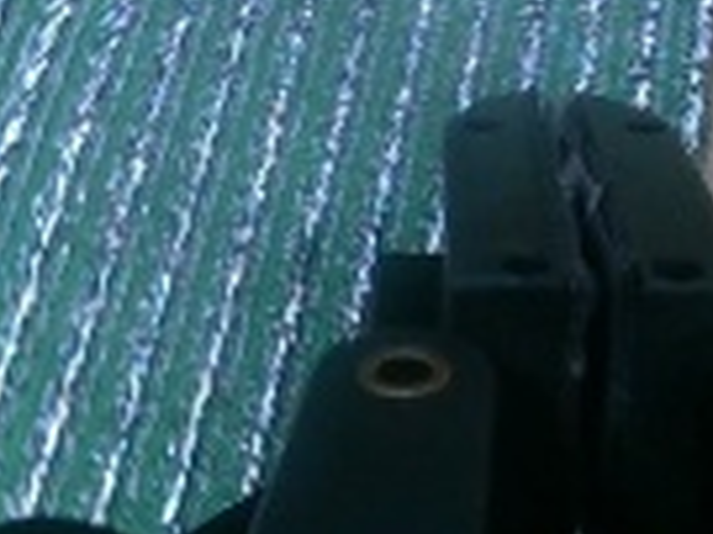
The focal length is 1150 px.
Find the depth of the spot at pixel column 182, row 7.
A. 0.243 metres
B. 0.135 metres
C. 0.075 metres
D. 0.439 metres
B
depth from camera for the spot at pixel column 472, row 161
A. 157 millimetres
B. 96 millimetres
B
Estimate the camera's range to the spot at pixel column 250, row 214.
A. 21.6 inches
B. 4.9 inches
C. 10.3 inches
B
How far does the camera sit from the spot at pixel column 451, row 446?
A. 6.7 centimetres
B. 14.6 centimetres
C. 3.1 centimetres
A
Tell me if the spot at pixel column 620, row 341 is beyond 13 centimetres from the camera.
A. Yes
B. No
B
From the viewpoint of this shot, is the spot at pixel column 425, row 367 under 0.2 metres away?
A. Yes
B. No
A
